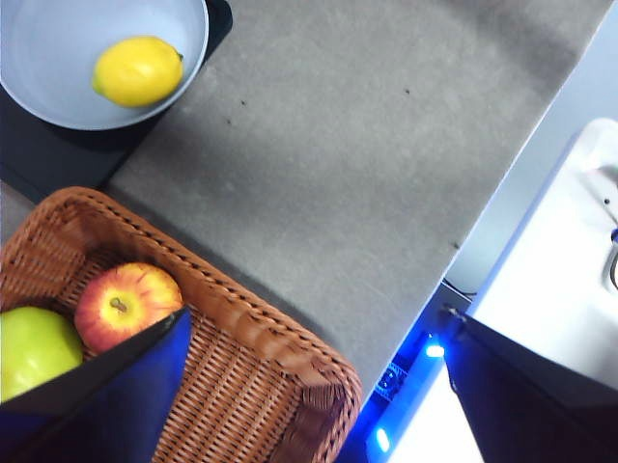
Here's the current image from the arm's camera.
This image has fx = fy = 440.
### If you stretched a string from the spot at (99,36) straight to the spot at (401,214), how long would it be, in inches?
about 13.8 in

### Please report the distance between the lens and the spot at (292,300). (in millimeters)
about 404 mm

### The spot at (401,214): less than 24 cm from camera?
no

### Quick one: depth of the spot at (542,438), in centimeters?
about 5.2 cm

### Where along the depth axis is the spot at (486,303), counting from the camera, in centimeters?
about 41.1 cm

